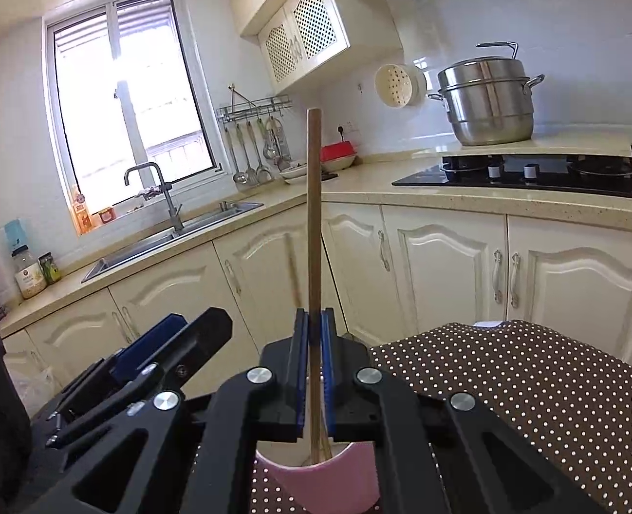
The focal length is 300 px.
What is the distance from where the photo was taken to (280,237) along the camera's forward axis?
117.8 centimetres

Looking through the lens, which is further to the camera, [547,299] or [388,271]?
[388,271]

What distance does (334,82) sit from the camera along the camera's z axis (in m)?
1.566

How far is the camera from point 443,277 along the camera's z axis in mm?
777

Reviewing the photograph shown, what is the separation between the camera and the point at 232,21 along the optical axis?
1357 millimetres

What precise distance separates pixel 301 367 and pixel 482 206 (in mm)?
630

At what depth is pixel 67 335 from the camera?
79.8 centimetres

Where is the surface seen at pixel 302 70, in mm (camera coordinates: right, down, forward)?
(-69, -928, 1289)

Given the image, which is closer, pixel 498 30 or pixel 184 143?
pixel 498 30

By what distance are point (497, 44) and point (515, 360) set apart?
0.862 m

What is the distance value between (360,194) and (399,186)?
130 millimetres

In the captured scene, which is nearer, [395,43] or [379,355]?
[379,355]

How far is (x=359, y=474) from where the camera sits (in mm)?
158

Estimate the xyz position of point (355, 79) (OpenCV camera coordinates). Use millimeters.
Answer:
(218, -974, 1434)

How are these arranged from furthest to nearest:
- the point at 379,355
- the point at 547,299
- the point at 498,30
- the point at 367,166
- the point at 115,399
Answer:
the point at 367,166 → the point at 498,30 → the point at 547,299 → the point at 379,355 → the point at 115,399

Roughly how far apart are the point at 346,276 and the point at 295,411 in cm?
117.1

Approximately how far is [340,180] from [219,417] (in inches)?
50.94

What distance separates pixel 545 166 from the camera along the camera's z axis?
55.2 cm

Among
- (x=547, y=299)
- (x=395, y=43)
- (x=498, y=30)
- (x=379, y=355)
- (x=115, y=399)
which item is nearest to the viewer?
(x=115, y=399)

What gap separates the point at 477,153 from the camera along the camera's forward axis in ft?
2.159

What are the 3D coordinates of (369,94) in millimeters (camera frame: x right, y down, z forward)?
(289, -861, 1416)

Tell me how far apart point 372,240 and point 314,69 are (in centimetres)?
89.1

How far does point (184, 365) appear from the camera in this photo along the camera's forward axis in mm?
113
